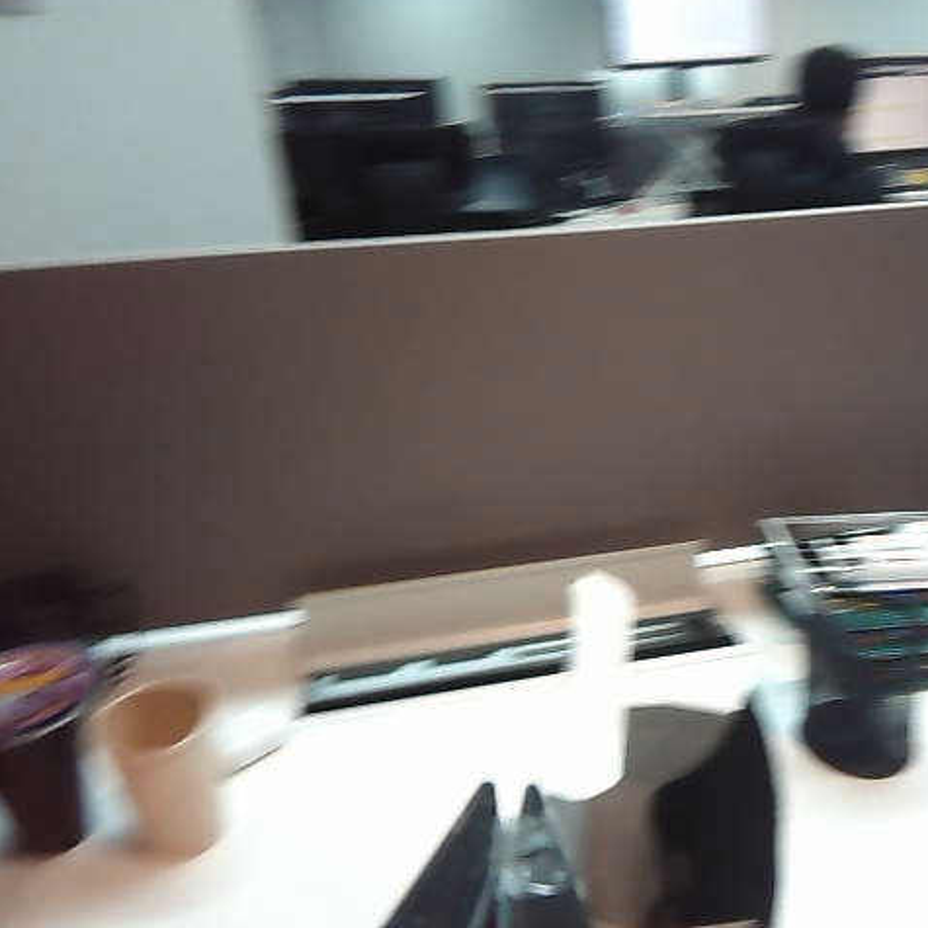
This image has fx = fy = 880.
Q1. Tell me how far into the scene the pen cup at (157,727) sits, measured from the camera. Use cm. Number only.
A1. 57.9

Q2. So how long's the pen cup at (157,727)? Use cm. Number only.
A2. 10.4

